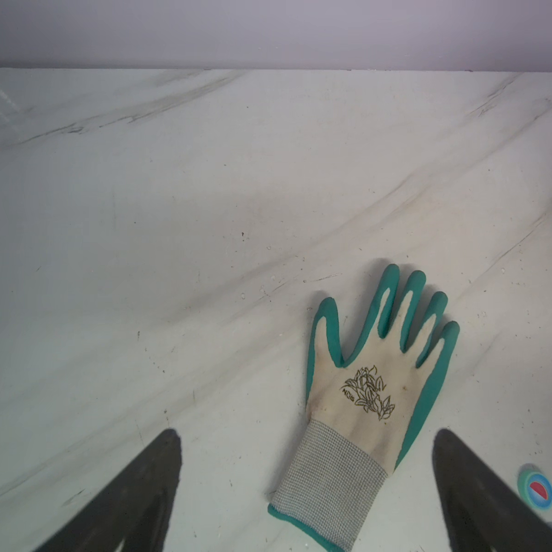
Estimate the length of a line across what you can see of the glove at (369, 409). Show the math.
Actual size ≈ 10.2 cm
Edges: (306, 390), (422, 425)
Size in the image = sqrt((422 - 306)^2 + (425 - 390)^2) = 121 px
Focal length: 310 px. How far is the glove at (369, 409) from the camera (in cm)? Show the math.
Depth = focal length * actual size / size in the image = 310 * 10.2 / 121 = 26.1 cm
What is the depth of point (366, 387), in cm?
26.9
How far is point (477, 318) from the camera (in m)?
0.309
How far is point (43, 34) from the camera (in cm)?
36.1
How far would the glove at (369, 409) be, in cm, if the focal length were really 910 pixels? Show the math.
Depth = focal length * actual size / size in the image = 910 * 10.2 / 121 = 76.7 cm
